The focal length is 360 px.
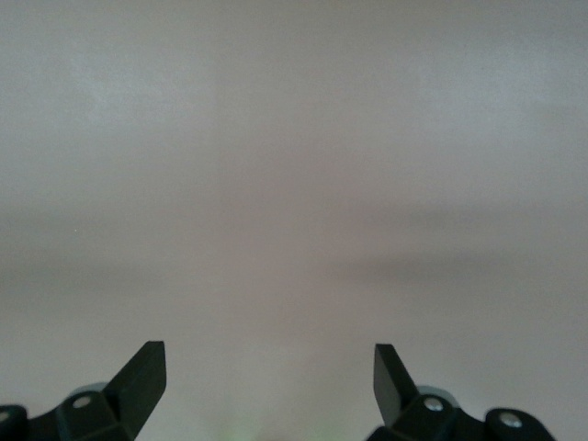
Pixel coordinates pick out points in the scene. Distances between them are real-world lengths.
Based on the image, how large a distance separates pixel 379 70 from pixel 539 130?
26.0 cm

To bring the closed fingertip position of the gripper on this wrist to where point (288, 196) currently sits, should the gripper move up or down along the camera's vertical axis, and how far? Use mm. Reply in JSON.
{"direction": "up", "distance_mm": 99}

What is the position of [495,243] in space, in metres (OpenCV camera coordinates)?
(0.322, 0.035, 0.570)

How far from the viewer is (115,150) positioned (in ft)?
1.698

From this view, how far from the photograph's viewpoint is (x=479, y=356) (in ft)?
2.028

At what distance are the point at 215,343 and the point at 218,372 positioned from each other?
0.188ft

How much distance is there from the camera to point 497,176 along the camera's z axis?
1.786 feet

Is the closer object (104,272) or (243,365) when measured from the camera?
(104,272)

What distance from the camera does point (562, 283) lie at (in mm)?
590

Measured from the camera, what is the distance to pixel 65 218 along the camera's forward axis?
1.766 feet

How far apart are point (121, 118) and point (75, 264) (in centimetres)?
24.0

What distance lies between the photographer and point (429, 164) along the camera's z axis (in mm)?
537

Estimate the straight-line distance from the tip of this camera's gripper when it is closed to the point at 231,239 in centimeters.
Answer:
40.3

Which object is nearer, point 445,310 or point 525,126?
point 525,126

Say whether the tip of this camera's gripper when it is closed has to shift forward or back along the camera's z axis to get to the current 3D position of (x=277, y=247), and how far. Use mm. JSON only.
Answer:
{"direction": "forward", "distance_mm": 396}

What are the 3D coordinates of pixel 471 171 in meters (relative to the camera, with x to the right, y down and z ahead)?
(0.268, -0.077, 0.541)

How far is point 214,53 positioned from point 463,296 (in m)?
0.540

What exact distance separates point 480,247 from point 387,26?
36.6 centimetres

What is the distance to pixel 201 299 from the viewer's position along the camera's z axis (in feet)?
1.893

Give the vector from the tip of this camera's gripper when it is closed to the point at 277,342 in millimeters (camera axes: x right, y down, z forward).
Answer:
(-20, 143, 436)

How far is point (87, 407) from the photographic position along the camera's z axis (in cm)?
10.5

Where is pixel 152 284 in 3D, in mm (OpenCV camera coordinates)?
(-230, 100, 568)

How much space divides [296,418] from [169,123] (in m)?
0.545

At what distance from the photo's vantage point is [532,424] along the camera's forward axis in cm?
9.3
